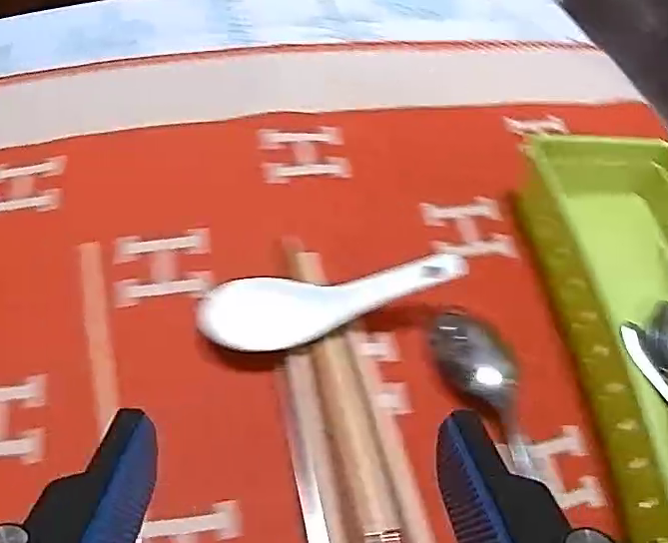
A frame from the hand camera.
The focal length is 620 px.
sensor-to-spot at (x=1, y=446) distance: 251 mm
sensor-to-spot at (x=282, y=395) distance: 287 mm
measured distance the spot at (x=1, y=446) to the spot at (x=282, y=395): 138 mm
